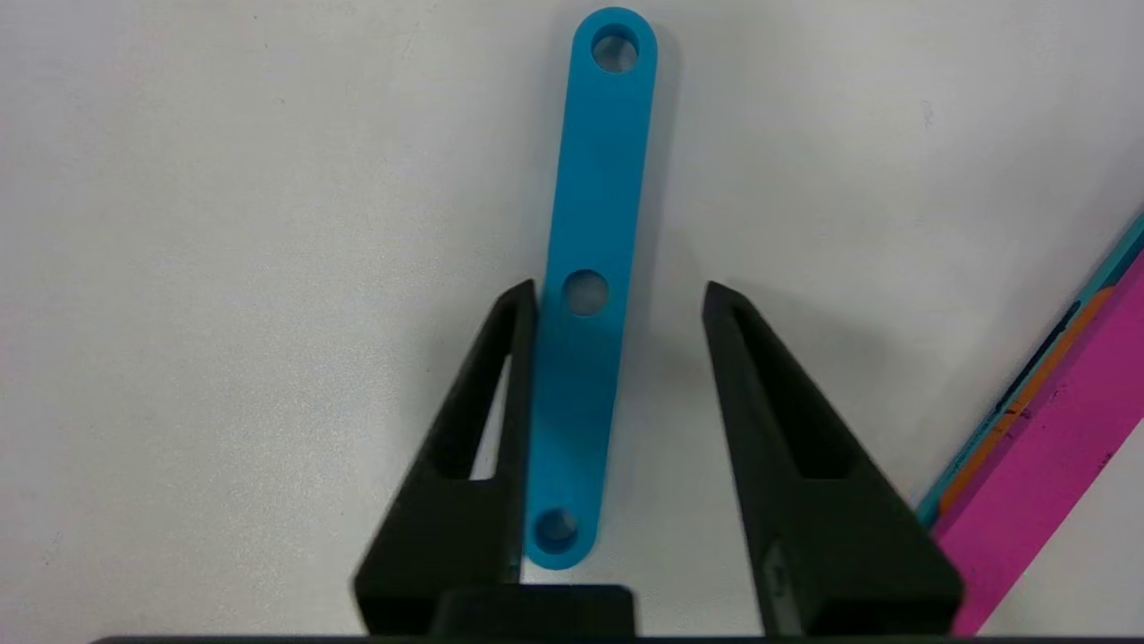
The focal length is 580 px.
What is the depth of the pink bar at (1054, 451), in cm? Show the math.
Physical size: about 2.0 cm
Opposite edges: (1020, 426), (1093, 480)
Size in pixels = sqrt((1093 - 1020)^2 + (480 - 426)^2) = 91 px
Distance from the camera = focal length * physical size / size in pixels = 580 * 2.0 / 91 = 12.7 cm
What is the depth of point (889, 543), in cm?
7.1
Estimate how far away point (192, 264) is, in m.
0.129
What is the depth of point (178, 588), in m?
0.130
